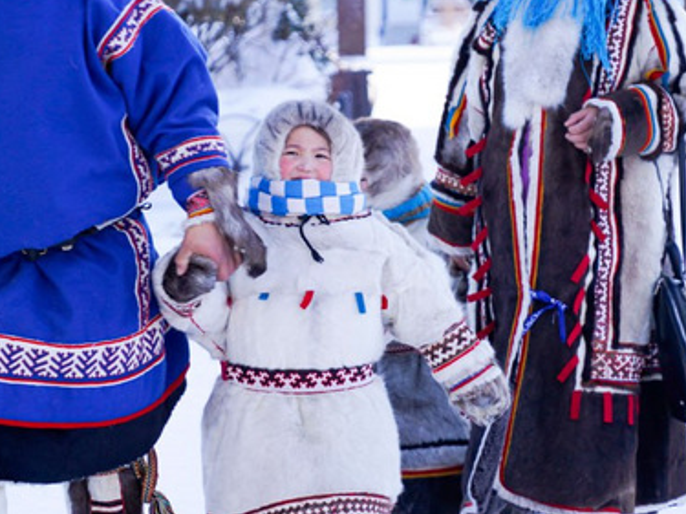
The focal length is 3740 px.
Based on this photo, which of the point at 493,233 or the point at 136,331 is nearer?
the point at 136,331

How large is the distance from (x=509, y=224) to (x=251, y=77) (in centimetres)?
2662

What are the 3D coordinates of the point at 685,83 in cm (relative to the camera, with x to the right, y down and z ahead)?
(75, -38, 822)

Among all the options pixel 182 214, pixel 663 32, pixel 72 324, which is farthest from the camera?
pixel 182 214

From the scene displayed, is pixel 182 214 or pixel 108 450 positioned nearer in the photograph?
pixel 108 450

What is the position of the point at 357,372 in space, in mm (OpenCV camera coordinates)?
(29, 230, 7471)

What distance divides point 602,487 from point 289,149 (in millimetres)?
1114

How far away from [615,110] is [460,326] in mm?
613

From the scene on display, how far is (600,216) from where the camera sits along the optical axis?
8233mm

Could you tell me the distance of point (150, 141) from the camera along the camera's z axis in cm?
703

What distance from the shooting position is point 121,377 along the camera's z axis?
6986mm

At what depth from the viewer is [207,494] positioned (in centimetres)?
755

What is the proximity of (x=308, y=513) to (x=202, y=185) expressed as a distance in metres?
0.77

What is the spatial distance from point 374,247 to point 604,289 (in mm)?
850

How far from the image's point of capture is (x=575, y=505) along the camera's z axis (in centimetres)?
809

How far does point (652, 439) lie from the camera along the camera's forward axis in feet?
27.5

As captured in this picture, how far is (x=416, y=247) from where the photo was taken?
7.76 metres

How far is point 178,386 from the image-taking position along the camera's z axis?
749 cm

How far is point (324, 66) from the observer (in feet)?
126

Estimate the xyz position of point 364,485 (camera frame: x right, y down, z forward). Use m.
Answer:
(0.04, 0.45, 7.35)

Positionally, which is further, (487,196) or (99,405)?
(487,196)

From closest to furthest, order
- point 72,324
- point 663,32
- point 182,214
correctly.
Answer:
1. point 72,324
2. point 663,32
3. point 182,214

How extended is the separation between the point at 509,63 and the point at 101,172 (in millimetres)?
1675
